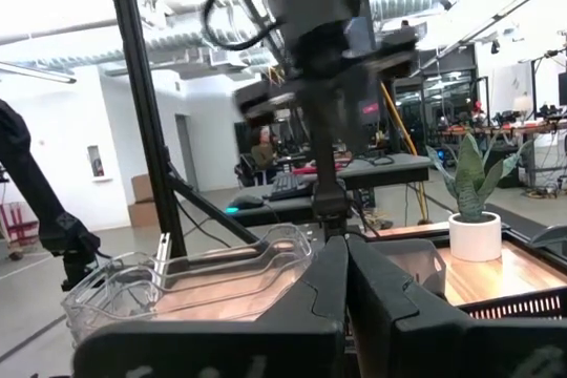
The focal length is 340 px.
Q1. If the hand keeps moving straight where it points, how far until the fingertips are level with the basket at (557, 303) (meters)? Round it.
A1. About 0.25 m, forward only.

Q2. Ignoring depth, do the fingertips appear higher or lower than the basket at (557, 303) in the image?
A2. In the image, the fingertips appear higher than the basket at (557, 303).

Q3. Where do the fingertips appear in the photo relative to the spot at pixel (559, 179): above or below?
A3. In the photo, the fingertips are below the spot at pixel (559, 179).

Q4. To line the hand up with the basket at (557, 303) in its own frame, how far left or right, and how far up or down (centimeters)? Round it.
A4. Go 29 cm right and 23 cm down.

